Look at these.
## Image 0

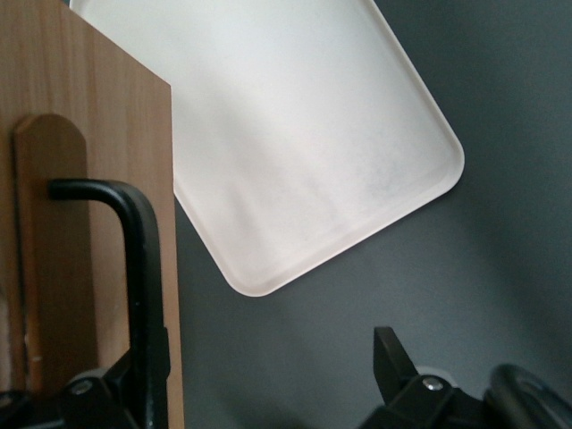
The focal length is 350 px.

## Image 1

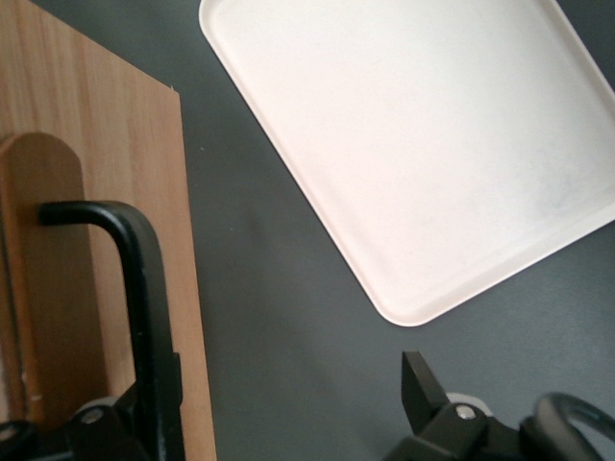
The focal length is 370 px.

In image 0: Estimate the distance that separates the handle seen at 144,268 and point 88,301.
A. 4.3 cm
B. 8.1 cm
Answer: A
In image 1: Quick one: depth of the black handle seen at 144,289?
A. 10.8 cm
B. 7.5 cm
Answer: A
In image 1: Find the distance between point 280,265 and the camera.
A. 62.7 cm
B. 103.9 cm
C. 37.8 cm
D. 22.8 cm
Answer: C
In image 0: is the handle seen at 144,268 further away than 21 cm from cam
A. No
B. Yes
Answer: A
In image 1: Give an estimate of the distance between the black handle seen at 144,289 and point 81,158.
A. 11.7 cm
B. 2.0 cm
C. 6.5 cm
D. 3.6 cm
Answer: C
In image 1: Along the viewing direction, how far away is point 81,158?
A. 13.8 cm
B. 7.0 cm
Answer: A
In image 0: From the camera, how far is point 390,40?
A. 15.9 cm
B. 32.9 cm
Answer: B
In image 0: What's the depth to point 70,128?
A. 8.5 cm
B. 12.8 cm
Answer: B
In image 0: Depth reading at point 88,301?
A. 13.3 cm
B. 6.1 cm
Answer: A
